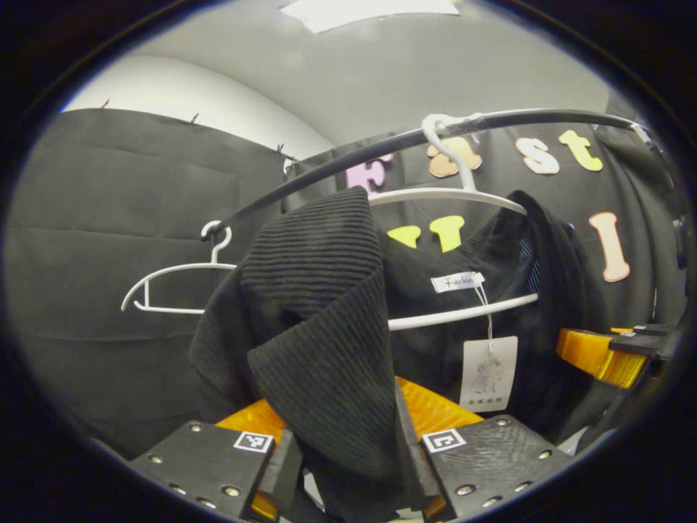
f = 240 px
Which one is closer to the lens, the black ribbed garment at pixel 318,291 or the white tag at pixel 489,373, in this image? The black ribbed garment
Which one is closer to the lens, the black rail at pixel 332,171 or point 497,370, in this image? Point 497,370
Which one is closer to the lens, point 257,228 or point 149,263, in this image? Point 149,263
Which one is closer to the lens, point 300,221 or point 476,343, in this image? Point 300,221
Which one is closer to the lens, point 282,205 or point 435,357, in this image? Point 435,357
